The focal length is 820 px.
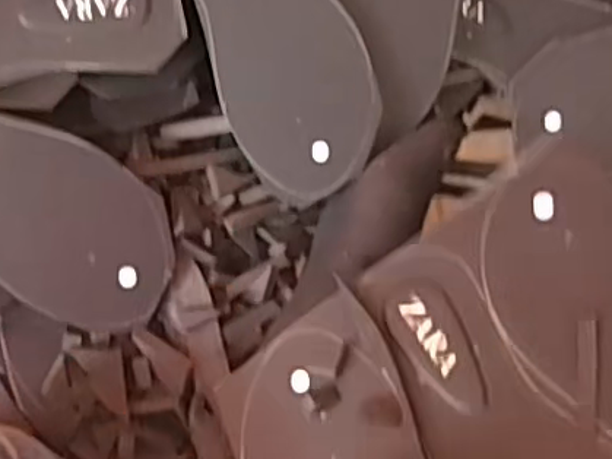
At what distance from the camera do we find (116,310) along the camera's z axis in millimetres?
519

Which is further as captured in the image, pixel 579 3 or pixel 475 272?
pixel 579 3

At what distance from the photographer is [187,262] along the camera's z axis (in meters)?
0.538

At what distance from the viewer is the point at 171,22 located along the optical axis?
51.5cm

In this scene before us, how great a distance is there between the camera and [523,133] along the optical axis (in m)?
0.577

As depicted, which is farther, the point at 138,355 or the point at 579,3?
the point at 579,3

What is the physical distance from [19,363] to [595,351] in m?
0.341

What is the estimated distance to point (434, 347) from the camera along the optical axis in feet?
1.553

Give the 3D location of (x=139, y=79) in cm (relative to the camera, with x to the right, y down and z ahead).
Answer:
(-11.2, -10.1, 53.5)

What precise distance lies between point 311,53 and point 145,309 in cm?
19.7

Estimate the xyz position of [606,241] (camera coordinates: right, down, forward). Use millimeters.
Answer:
(167, 6, 468)

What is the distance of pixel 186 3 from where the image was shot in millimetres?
515

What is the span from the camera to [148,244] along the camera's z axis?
51.9 cm

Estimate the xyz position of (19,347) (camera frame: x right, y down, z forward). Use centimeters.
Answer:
(-18.2, 7.4, 52.0)

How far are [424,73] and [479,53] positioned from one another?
0.055m

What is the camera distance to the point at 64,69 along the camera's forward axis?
1.681 ft

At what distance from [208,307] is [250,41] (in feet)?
0.571

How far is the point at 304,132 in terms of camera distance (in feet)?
1.758

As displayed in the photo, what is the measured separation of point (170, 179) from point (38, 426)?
6.89 inches

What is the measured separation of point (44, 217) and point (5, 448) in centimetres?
13.7
